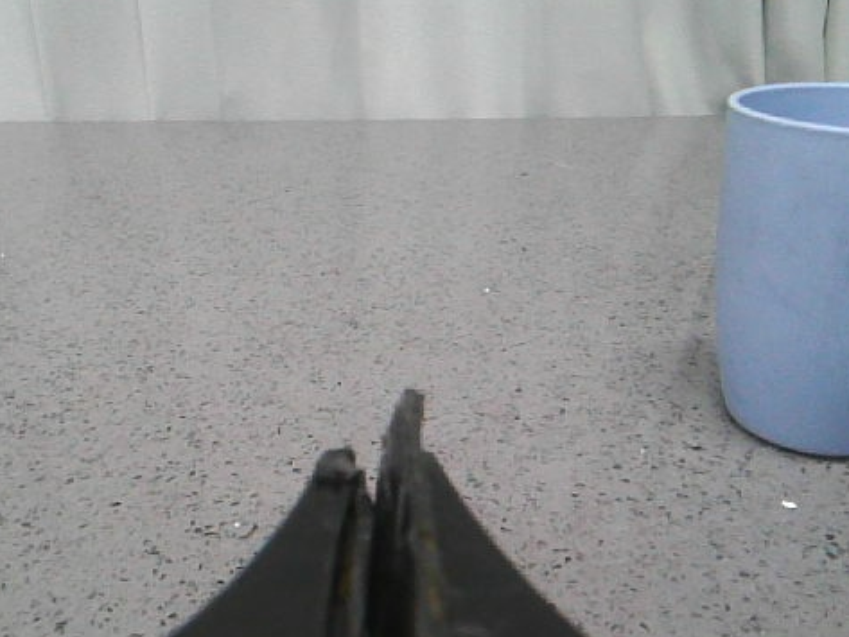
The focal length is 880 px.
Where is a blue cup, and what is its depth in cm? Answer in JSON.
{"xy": [839, 232], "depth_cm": 24.2}
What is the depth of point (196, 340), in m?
0.368
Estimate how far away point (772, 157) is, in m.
0.247
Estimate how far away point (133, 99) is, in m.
0.762
